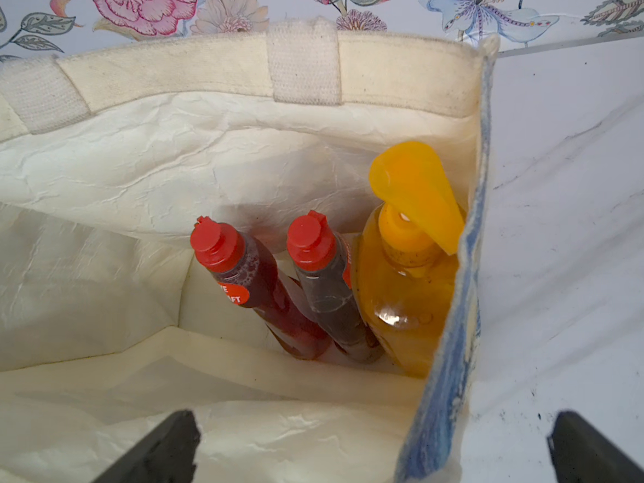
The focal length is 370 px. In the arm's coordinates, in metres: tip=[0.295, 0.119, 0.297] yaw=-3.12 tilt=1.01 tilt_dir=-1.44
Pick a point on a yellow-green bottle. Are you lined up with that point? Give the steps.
Yellow-green bottle: pixel (425, 268)
Where the gripper would land if it went straight down: (428, 452)
Gap right in the picture ≈ 0.014 m
Gap up in the picture ≈ 0.081 m
Picture right, in the arm's axes = (cos(yaw), sin(yaw)) = (cos(-3.12), sin(-3.12)) = (-1.000, -0.022)
Picture up, in the arm's axes = (-sin(yaw), cos(yaw)) = (0.022, -1.000)
Move = gap right · picture right + gap up · picture up = 0.014 · (-1.000, -0.022) + 0.081 · (0.022, -1.000) = (-0.012, -0.081) m
Target = tip + move = (0.295, 0.119) + (-0.012, -0.081) = (0.283, 0.038) m
Distance to move = √((-0.012)² + (-0.081)²) = 0.082 m
Lined up (within 0.02 m)? 0.082 ≥ 0.02, so no
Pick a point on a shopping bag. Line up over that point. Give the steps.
Shopping bag: pixel (46, 322)
Where the gripper would land if it went straight down: (428, 452)
Gap right in the picture ≈ -0.291 m
Gap up in the picture ≈ 0.080 m
Picture right, in the arm's axes = (cos(yaw), sin(yaw)) = (cos(-3.12), sin(-3.12)) = (-1.000, -0.022)
Picture up, in the arm's axes = (-sin(yaw), cos(yaw)) = (0.022, -1.000)
Move = gap right · picture right + gap up · picture up = -0.291 · (-1.000, -0.022) + 0.080 · (0.022, -1.000) = (0.293, -0.074) m
Target = tip + move = (0.295, 0.119) + (0.293, -0.074) = (0.588, 0.045) m
Distance to move = √(0.293² + (-0.074)²) = 0.302 m
Already lined up (within 0.02 m)? 0.302 ≥ 0.02, so no
